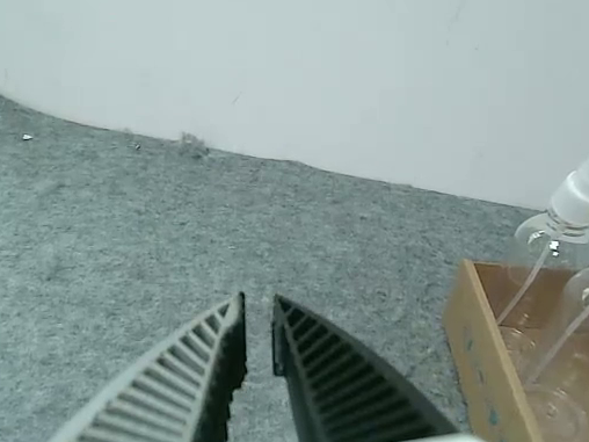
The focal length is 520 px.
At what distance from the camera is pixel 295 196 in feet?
1.490

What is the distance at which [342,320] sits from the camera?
13.16 inches

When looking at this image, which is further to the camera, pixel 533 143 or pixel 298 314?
pixel 533 143

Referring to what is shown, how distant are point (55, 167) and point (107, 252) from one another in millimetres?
135

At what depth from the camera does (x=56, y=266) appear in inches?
13.92

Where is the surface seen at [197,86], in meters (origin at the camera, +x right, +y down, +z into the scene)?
(-0.090, -0.125, 0.485)

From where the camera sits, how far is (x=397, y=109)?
1.498 feet

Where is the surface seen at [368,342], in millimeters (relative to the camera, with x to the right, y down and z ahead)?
(45, 75, 320)

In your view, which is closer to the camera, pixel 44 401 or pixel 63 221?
pixel 44 401

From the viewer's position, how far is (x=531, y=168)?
460mm

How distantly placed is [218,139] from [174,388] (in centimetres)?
43.4

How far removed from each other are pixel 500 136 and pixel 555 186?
7.0 cm

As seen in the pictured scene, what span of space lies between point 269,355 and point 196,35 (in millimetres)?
294

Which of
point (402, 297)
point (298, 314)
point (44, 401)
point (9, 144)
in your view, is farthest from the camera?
point (9, 144)

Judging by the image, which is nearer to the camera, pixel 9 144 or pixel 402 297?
pixel 402 297

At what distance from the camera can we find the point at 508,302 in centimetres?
31.1

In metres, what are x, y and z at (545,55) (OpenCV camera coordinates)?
(0.196, -0.130, 0.408)

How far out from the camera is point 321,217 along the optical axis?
431mm

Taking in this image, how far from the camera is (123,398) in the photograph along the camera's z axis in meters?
0.090

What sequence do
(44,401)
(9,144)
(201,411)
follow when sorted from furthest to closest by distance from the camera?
(9,144) > (44,401) > (201,411)

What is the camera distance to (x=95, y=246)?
0.374m

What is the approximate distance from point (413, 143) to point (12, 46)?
391mm

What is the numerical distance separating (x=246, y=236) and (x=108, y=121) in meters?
0.226
